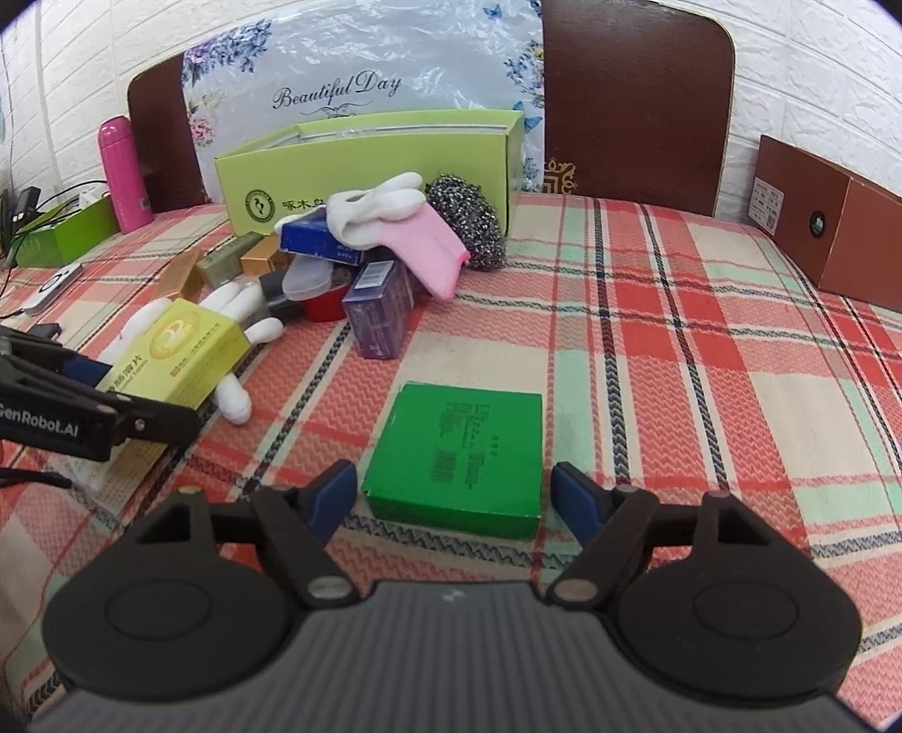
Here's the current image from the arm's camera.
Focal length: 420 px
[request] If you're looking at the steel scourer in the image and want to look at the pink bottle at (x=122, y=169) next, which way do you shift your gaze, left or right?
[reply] left
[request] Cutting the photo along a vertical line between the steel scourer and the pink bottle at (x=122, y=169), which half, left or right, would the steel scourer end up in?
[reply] right
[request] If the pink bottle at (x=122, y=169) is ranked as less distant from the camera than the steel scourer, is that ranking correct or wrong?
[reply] wrong
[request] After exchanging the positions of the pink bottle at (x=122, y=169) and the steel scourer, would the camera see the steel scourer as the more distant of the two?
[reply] yes
